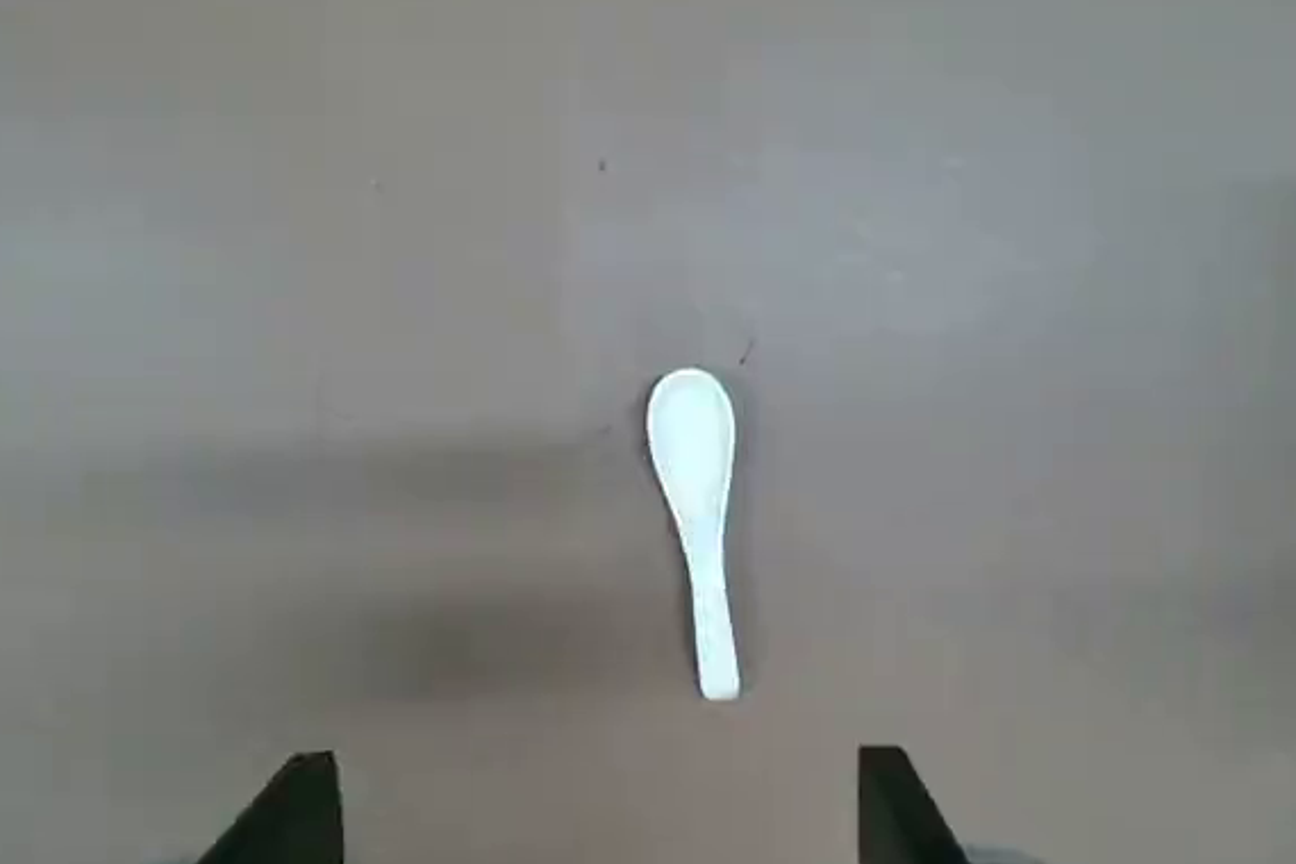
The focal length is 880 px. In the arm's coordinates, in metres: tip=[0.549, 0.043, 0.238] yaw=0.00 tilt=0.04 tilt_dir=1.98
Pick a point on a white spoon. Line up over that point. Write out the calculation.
White spoon: pixel (690, 410)
Spot straight below the gripper: (645, 530)
Offset right in the picture ~ 0.019 m
Offset up in the picture ~ 0.053 m
Picture right, in the arm's axes = (cos(yaw), sin(yaw)) = (cos(0.00), sin(0.00)) = (1.000, 0.000)
Picture up, in the arm's axes = (-sin(yaw), cos(yaw)) = (0.000, 1.000)
Move = offset right * picture right + offset up * picture up = 0.019 * (1.000, 0.000) + 0.053 * (0.000, 1.000) = (0.019, 0.053) m
Goal = tip + move = (0.549, 0.043) + (0.019, 0.053) = (0.568, 0.096) m
Length of the move = sqrt(0.019**2 + 0.053**2) = 0.056 m
Lined up to begin with (within 0.02 m)? 0.056 >= 0.02, so no
